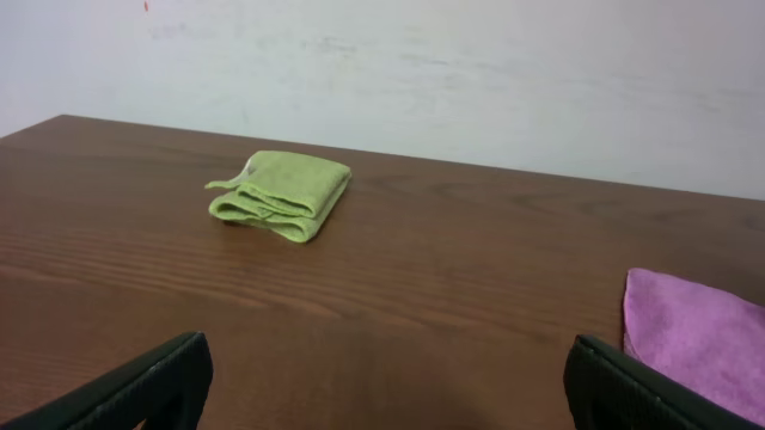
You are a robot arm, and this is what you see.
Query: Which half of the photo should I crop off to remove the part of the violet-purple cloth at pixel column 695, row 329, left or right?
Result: right
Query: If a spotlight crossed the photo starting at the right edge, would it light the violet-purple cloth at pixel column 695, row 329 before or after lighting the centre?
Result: before
